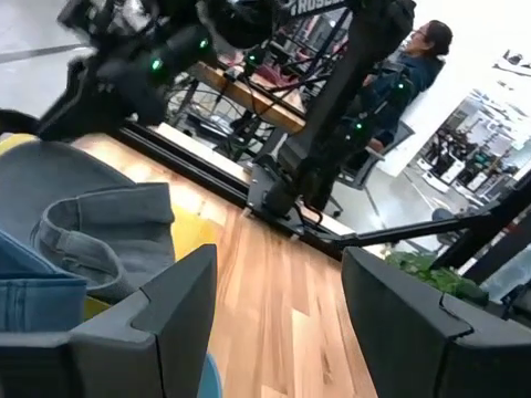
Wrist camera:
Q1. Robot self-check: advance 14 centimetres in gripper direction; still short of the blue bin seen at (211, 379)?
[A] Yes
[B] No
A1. B

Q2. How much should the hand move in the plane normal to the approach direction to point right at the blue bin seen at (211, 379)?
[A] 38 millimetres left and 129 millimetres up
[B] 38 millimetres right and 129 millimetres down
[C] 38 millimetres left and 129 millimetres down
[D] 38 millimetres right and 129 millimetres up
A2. C

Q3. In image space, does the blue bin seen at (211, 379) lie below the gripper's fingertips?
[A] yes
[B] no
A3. A

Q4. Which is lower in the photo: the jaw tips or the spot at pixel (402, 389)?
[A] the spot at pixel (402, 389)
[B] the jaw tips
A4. A

